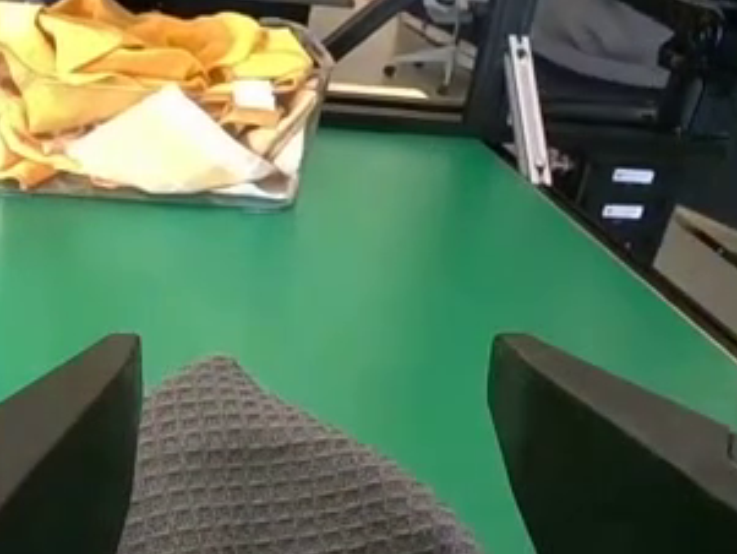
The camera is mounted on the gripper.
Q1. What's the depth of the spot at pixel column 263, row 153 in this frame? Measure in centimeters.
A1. 54.8

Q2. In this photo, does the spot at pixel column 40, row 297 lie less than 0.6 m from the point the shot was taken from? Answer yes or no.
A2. yes

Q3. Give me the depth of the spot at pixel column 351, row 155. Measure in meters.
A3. 0.706

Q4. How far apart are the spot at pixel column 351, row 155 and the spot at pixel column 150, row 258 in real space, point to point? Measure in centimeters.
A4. 27.7

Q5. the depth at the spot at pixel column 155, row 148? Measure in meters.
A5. 0.523

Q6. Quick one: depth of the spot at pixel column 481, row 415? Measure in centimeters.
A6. 40.6

